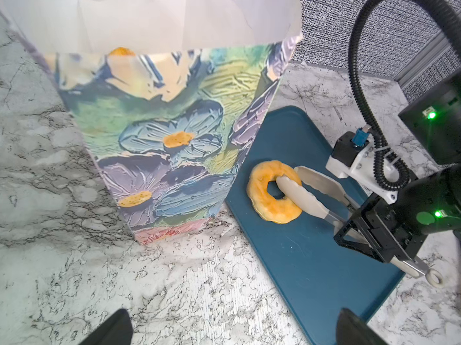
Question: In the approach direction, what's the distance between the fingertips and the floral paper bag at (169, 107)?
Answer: 5.1 cm.

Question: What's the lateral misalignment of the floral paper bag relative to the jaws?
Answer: Roughly 2.9 cm left.

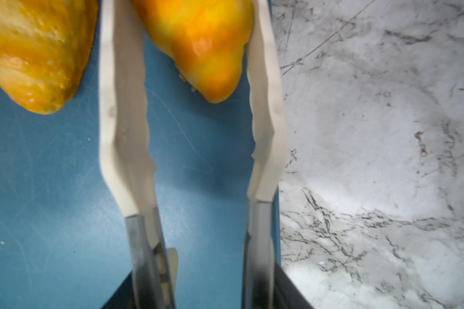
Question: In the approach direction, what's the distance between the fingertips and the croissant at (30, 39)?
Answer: 3.4 cm.

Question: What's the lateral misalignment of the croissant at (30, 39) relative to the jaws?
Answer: Roughly 8.0 cm left.

